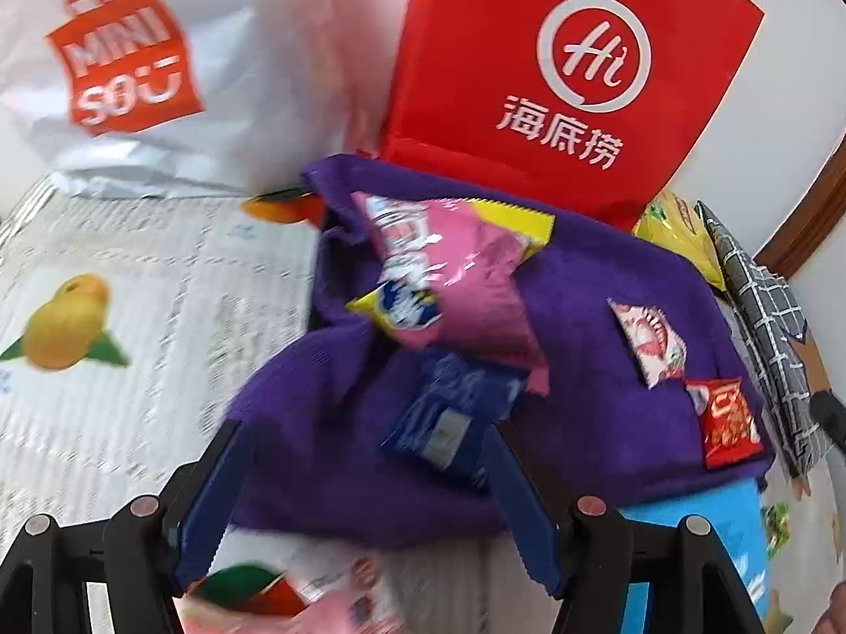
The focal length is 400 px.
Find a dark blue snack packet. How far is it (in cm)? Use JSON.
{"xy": [463, 397], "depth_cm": 16.4}
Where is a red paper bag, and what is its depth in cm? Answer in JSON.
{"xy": [571, 48], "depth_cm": 17.9}
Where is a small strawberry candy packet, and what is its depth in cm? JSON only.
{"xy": [658, 347], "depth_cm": 21.9}
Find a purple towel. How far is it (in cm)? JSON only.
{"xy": [326, 403], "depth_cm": 15.0}
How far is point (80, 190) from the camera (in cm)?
22.4
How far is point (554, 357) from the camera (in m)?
0.218
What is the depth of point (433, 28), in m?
0.183
